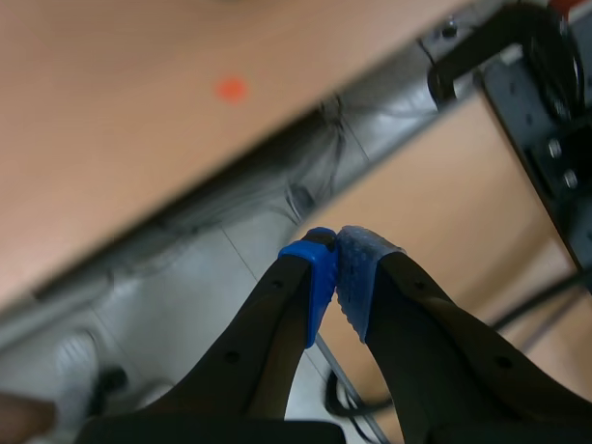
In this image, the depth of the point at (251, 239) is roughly 107.8 centimetres.
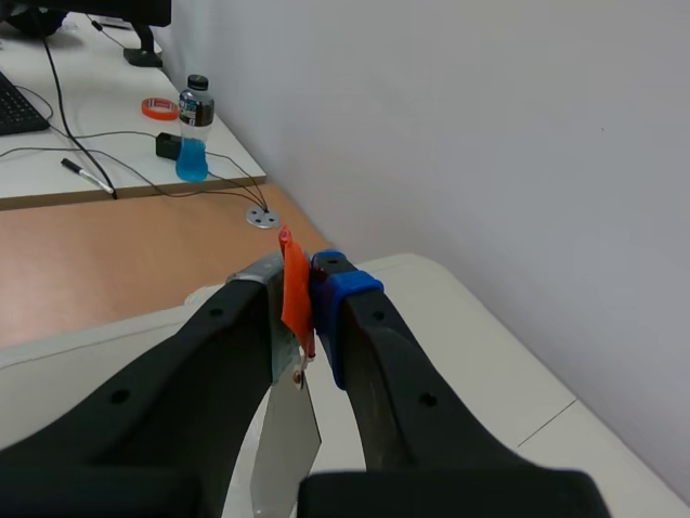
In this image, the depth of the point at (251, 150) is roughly 110.0 centimetres.
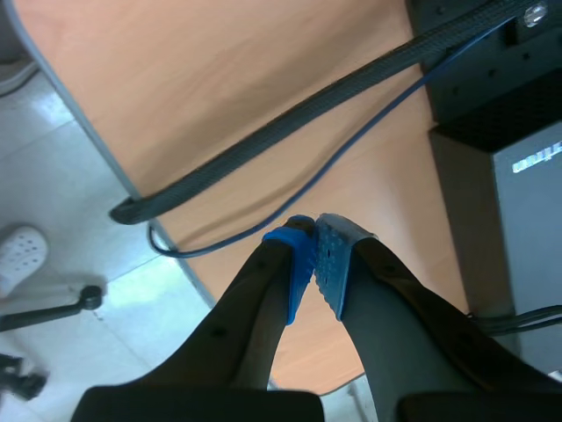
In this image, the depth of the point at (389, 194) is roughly 30.4 centimetres.
